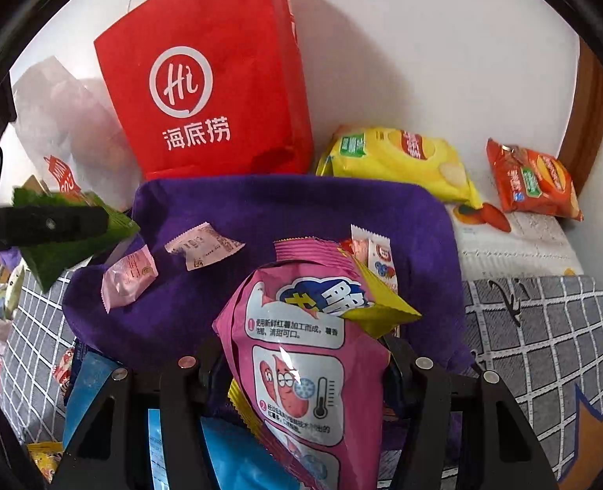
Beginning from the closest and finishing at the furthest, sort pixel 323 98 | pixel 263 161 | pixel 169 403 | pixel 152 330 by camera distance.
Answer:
pixel 169 403
pixel 152 330
pixel 263 161
pixel 323 98

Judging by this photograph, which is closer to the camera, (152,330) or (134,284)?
(152,330)

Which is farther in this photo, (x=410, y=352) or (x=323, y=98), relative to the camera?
(x=323, y=98)

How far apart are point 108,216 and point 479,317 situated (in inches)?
10.12

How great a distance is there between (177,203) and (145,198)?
0.151ft

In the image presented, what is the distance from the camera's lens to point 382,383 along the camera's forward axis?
2.65 inches

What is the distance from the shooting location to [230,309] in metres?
0.080

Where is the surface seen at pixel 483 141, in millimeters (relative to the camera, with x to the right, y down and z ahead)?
(276, -162, 267)

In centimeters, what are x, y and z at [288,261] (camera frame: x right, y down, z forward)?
(-0.5, 0.6, 9.0)

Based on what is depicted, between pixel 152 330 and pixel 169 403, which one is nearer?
pixel 169 403

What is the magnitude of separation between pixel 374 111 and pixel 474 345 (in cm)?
29.9

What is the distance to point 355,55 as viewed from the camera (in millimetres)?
231

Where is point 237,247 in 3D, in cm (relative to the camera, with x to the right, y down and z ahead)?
(-5.3, 0.2, 19.8)

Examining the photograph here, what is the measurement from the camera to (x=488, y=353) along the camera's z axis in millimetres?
119

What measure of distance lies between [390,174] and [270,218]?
0.128 meters

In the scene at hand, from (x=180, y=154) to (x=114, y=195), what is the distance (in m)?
0.149

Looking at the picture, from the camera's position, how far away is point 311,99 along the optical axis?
0.287 m

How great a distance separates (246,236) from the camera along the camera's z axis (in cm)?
22.3

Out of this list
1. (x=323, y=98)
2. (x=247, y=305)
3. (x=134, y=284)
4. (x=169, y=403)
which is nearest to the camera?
(x=169, y=403)

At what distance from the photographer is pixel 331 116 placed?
301 millimetres

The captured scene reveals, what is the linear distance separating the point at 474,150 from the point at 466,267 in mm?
236

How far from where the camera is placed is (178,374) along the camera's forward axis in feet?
0.211

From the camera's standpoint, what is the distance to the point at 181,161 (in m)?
0.257
